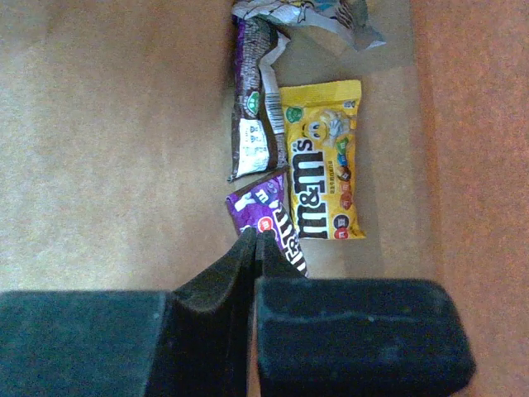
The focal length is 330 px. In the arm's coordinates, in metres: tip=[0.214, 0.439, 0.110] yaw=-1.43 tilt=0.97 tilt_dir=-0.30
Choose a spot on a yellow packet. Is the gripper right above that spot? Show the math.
Yellow packet: pixel (320, 112)
Spot straight below the gripper: (203, 217)
Gap right in the picture ≈ 0.089 m
Gap up in the picture ≈ 0.077 m
Picture right, in the arm's axes = (cos(yaw), sin(yaw)) = (cos(-1.43), sin(-1.43)) = (0.140, -0.990)
Picture up, in the arm's axes = (-sin(yaw), cos(yaw)) = (0.990, 0.140)
Move = gap right × picture right + gap up × picture up = 0.089 × (0.140, -0.990) + 0.077 × (0.990, 0.140) = (0.089, -0.077) m
New position = tip + move = (0.214, 0.439) + (0.089, -0.077) = (0.303, 0.362) m
Length of the move = √(0.089² + (-0.077)²) = 0.118 m
Lined up (within 0.02 m)? 0.118 ≥ 0.02, so no
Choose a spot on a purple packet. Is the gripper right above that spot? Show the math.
Purple packet: pixel (256, 206)
Spot straight below the gripper: (203, 217)
Gap right in the picture ≈ 0.034 m
Gap up in the picture ≈ 0.007 m
Picture right, in the arm's axes = (cos(yaw), sin(yaw)) = (cos(-1.43), sin(-1.43)) = (0.140, -0.990)
Picture up, in the arm's axes = (-sin(yaw), cos(yaw)) = (0.990, 0.140)
Move = gap right × picture right + gap up × picture up = 0.034 × (0.140, -0.990) + 0.007 × (0.990, 0.140) = (0.012, -0.033) m
New position = tip + move = (0.214, 0.439) + (0.012, -0.033) = (0.226, 0.406) m
Length of the move = √(0.012² + (-0.033)²) = 0.035 m
Lined up (within 0.02 m)? 0.035 ≥ 0.02, so no
